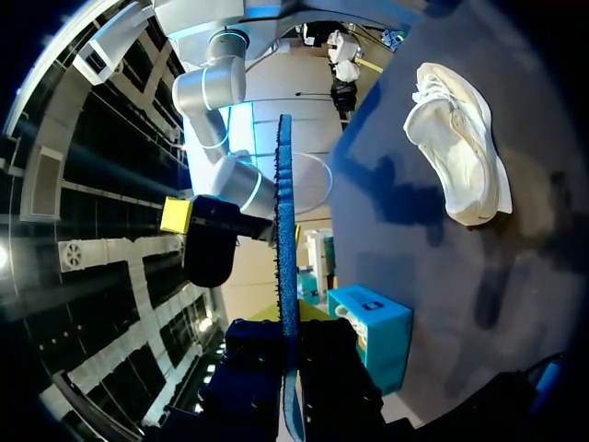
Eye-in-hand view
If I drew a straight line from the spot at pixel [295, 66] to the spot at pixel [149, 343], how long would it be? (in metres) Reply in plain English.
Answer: Around 5.77m, point to point.
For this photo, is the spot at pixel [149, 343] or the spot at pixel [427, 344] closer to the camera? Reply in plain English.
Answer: The spot at pixel [427, 344], by the look of it.
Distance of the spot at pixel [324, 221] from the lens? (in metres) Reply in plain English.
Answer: Approximately 2.37m.
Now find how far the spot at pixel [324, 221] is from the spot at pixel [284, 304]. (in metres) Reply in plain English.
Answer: Best guess: 2.33m.
